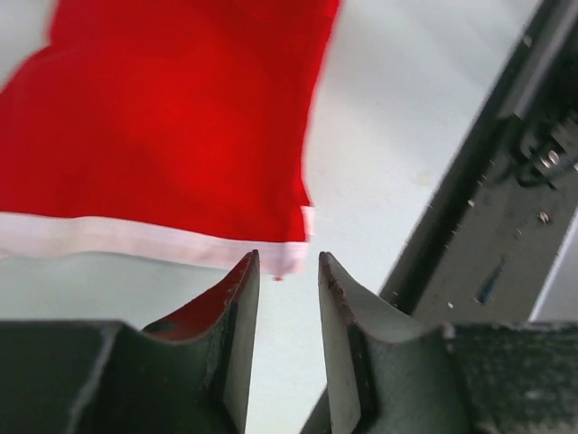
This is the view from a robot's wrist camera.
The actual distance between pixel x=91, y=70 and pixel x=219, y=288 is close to 17.0 cm.
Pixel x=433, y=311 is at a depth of 29.6 cm.
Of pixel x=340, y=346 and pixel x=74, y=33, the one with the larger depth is pixel x=74, y=33.
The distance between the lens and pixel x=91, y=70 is 20.0 cm.
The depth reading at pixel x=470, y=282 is 30.8 cm.
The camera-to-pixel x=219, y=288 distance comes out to 10.4 cm.
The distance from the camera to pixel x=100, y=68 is 20.1 cm.
